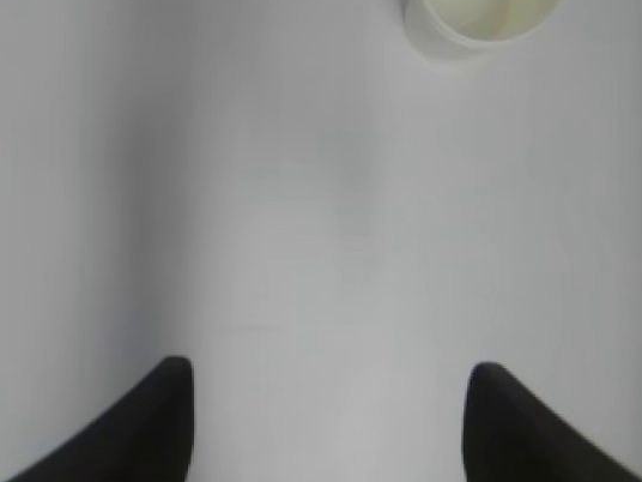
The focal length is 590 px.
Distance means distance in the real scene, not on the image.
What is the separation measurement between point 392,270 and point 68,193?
204 millimetres

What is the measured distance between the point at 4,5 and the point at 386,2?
22.9cm

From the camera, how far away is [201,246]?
365mm

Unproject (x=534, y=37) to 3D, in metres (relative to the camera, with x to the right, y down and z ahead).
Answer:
(0.131, -0.125, 0.362)

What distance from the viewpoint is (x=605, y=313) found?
37.3 centimetres

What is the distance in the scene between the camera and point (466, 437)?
0.118 meters

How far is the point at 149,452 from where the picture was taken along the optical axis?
93 mm

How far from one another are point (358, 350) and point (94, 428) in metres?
0.290

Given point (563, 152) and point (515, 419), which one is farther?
point (563, 152)

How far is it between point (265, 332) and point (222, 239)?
64 millimetres

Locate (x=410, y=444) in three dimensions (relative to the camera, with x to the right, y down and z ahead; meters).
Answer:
(0.056, 0.128, 0.375)

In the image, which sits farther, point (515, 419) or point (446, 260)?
point (446, 260)

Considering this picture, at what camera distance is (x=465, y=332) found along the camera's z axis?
0.372 m

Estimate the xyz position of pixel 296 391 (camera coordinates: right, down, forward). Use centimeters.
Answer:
(-1.5, 9.4, 37.1)

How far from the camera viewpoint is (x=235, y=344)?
369 mm

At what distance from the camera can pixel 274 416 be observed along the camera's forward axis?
37.2 centimetres

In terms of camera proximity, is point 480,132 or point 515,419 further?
point 480,132

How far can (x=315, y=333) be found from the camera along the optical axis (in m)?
0.370

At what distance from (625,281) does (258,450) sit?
25.4 cm

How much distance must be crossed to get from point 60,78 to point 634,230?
1.196ft

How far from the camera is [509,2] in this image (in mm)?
358
